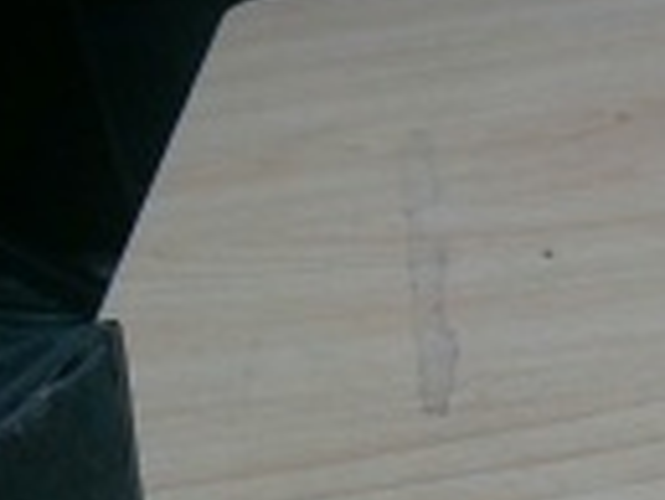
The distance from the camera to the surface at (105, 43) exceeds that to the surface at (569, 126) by 143.6 centimeters.
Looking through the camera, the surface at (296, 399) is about 24.7 centimeters away.
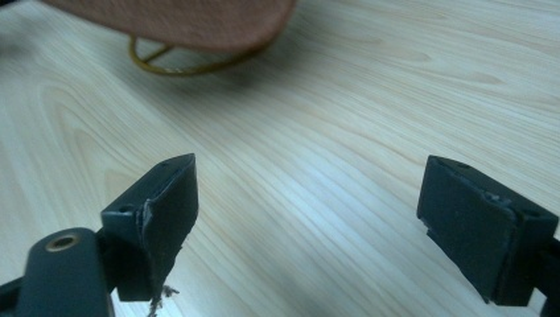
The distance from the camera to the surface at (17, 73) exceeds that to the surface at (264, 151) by 10.3 centimeters.
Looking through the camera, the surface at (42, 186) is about 18.4 centimeters away.
